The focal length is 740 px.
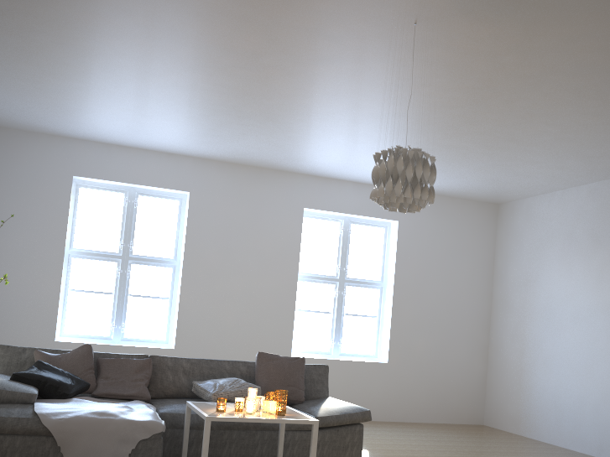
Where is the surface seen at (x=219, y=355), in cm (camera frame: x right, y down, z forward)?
(-94, 140, 815)

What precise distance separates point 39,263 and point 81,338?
90cm

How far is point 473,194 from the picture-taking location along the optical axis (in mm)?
8926

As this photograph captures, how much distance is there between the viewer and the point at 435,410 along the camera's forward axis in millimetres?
8872

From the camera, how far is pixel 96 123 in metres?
7.19

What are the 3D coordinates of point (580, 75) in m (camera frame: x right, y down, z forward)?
(1.75, -0.98, 4.72)

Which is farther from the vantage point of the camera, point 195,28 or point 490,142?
point 490,142

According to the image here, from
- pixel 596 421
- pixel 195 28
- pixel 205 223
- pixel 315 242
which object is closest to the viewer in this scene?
pixel 195 28

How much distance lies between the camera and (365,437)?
726cm

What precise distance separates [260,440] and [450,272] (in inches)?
183

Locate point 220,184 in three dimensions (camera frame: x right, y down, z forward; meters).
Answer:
(-0.93, -0.49, 8.35)

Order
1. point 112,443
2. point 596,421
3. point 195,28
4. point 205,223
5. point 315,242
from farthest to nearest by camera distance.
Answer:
point 315,242
point 205,223
point 596,421
point 195,28
point 112,443

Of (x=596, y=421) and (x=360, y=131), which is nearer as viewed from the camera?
(x=360, y=131)

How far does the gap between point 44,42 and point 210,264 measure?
3.57 meters

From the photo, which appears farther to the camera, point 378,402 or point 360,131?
point 378,402

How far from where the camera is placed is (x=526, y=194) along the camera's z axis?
863 cm

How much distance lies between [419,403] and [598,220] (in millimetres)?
3028

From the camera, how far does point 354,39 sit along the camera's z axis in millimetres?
4528

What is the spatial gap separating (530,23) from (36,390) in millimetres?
3679

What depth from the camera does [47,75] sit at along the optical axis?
5.83 metres

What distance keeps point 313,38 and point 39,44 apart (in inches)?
75.8

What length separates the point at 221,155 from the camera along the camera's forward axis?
8062 millimetres

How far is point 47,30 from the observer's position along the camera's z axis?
16.1 ft
